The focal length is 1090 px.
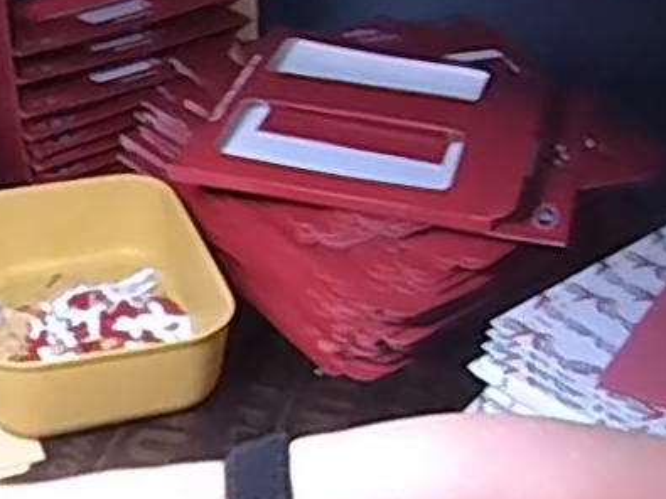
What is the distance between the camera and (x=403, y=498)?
1.076 ft

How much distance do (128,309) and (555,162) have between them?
283 millimetres

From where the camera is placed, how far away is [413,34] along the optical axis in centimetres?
83.5

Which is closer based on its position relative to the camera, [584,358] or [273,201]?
[584,358]

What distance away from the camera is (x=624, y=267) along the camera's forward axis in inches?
25.77

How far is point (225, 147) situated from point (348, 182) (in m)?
0.084

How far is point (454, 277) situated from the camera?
62.4 centimetres

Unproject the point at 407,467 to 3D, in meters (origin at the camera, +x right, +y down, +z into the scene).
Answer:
(0.023, 0.066, 0.337)

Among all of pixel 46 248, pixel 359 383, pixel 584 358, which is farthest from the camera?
pixel 46 248

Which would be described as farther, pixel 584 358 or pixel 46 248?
pixel 46 248

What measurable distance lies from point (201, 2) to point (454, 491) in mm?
587

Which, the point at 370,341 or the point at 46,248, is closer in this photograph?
the point at 370,341

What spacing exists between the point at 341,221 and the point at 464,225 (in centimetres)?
7.4

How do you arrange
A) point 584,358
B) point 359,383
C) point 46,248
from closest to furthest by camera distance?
point 584,358 → point 359,383 → point 46,248

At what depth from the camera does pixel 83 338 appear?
2.092 feet

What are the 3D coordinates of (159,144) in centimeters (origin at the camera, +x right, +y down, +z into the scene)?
(-11.9, -7.2, 74.2)

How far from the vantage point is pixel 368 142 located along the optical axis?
2.332 ft

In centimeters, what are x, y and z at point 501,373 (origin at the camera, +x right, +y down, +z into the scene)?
(8.8, 6.4, 57.7)

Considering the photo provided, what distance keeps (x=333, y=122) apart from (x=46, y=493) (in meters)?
0.410

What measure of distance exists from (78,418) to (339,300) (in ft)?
0.511

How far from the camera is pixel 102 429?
0.593 meters

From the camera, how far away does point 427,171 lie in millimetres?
679

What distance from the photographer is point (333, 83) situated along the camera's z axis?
0.740 metres
